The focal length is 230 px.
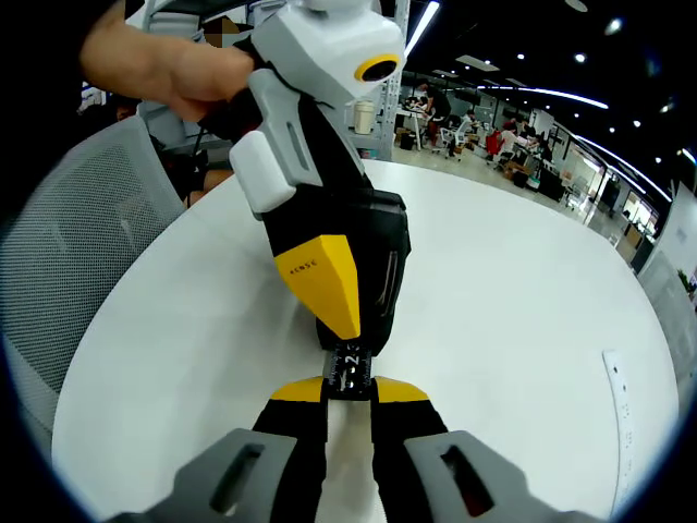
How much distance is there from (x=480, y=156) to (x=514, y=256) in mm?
5096

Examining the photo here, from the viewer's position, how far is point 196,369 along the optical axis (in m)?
0.120

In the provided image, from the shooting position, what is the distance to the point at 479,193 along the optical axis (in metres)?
0.401

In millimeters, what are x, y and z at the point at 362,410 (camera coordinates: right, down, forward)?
(5, 82, 117)

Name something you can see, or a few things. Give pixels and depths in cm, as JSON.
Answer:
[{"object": "blade", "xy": [351, 366], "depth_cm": 12.0}]

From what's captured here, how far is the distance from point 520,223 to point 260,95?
42.5 centimetres

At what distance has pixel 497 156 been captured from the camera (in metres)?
3.582

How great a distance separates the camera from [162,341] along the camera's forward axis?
0.128 metres

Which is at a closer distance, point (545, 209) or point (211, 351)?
point (211, 351)

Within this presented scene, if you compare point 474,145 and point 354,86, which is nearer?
point 354,86

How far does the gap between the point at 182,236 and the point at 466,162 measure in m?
4.470

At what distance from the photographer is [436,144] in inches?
142.60

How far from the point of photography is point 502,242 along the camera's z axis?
270 mm

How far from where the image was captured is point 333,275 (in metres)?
0.090

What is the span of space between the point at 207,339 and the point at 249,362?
0.133 feet

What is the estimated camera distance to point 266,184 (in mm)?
77

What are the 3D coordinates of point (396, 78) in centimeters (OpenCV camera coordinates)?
(16.5, -72.5, 63.4)

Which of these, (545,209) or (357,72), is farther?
(545,209)
